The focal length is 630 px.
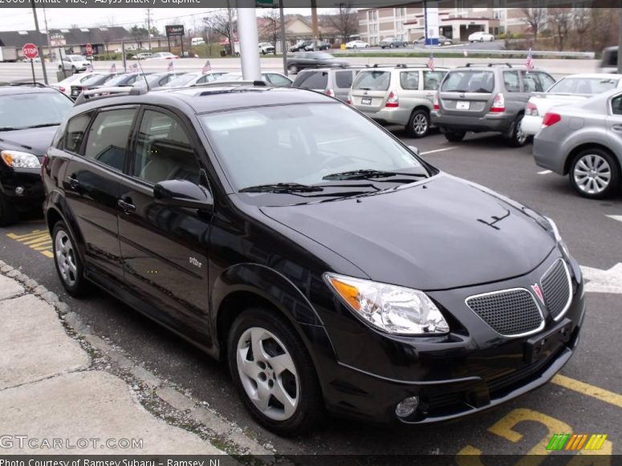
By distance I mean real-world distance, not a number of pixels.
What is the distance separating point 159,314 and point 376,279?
186 centimetres

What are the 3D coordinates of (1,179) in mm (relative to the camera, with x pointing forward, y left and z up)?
(8129, 3991, 693)

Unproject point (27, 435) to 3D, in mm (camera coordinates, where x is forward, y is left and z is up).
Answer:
(3364, 1508, -1081)

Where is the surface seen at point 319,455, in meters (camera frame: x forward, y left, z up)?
(3.16, -0.04, -1.11)

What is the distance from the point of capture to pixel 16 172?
317 inches

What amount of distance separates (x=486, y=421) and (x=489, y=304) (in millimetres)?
875

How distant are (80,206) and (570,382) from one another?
3727 mm

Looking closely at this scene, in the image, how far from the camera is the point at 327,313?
2.87 metres

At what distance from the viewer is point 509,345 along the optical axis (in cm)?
288

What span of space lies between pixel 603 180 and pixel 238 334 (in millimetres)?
6666

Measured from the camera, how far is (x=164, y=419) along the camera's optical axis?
11.6 feet

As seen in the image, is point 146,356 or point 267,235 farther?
point 146,356

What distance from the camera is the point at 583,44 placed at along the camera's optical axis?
41.2 metres

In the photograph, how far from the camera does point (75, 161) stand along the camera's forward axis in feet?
16.8

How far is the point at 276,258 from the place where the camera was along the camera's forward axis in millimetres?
3121

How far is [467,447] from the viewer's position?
320 centimetres

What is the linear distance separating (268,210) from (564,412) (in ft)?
6.45

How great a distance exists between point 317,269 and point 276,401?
0.84 metres

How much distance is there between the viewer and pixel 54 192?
17.9 feet

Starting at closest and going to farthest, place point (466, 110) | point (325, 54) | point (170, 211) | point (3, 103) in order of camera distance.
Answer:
point (170, 211) < point (3, 103) < point (466, 110) < point (325, 54)

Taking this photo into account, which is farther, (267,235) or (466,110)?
(466,110)

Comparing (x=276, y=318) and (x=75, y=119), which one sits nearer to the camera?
(x=276, y=318)

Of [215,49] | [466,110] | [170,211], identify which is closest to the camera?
[170,211]
